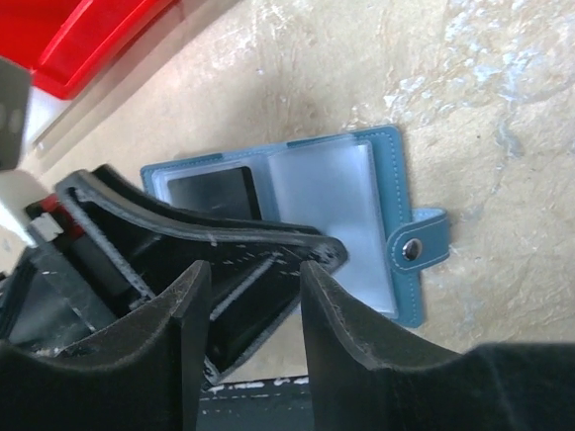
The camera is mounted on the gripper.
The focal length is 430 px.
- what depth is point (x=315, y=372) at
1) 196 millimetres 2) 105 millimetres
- 2)
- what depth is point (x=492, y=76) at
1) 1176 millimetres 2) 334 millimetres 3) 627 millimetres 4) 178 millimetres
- 4)
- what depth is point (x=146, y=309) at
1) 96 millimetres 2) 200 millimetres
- 1)
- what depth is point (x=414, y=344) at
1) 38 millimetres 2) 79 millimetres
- 2)
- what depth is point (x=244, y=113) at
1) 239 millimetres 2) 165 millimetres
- 1)
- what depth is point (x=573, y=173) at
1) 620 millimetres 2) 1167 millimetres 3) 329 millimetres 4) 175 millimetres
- 4)
